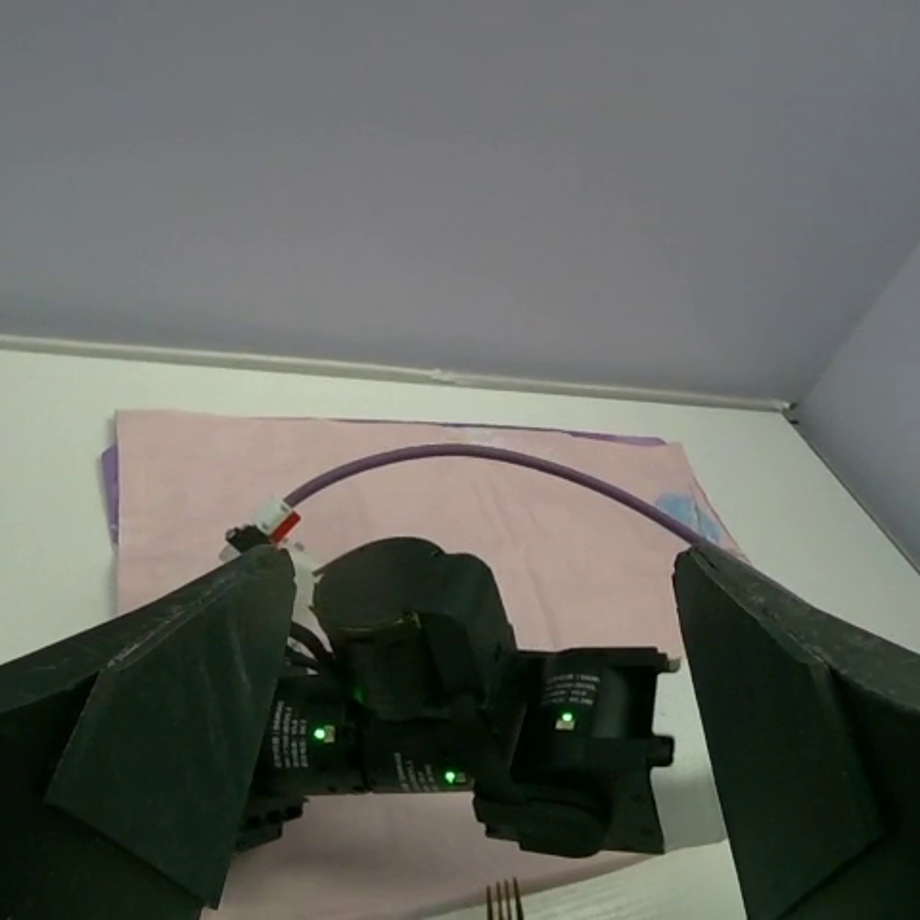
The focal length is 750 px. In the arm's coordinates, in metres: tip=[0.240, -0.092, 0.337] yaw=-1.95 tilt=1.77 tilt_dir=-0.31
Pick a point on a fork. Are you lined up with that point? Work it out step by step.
Fork: pixel (505, 892)
Where the gripper would land if it went straight down: below the picture
Error right in the picture ≈ 0.117 m
Error up in the picture ≈ 0.076 m
Picture right, in the arm's axes = (cos(yaw), sin(yaw)) = (cos(-1.95), sin(-1.95)) = (-0.370, -0.929)
Picture up, in the arm's axes = (-sin(yaw), cos(yaw)) = (0.929, -0.370)
Move = error right × picture right + error up × picture up = 0.117 × (-0.370, -0.929) + 0.076 × (0.929, -0.370) = (0.027, -0.137) m
Target = tip + move = (0.240, -0.092) + (0.027, -0.137) = (0.267, -0.229) m
Length of the move = √(0.027² + (-0.137)²) = 0.140 m
Lined up (within 0.02 m)? 0.140 ≥ 0.02, so no
